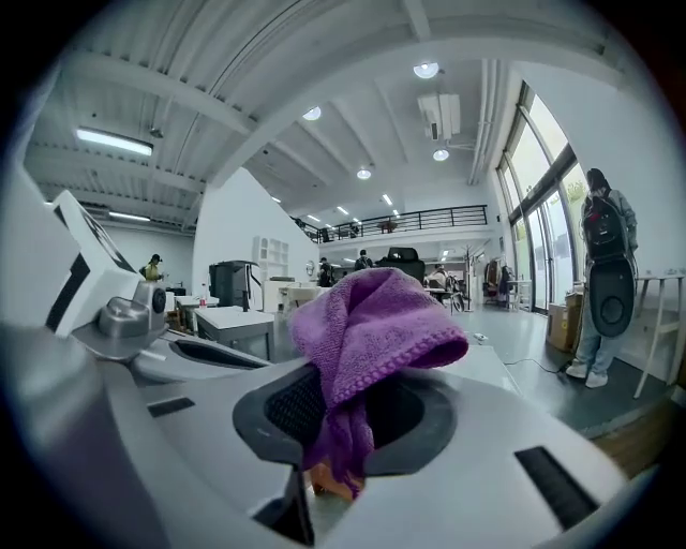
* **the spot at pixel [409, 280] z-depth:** 0.1 m.
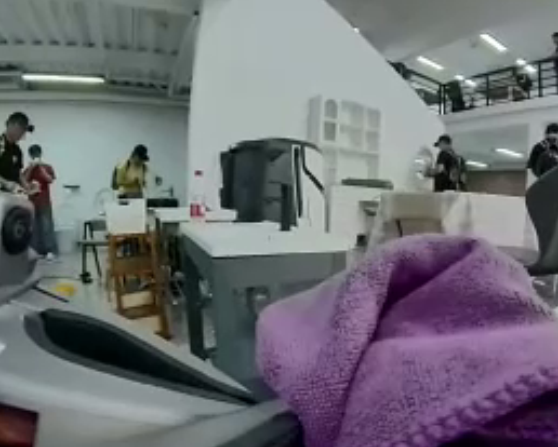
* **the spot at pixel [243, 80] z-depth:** 3.2 m.
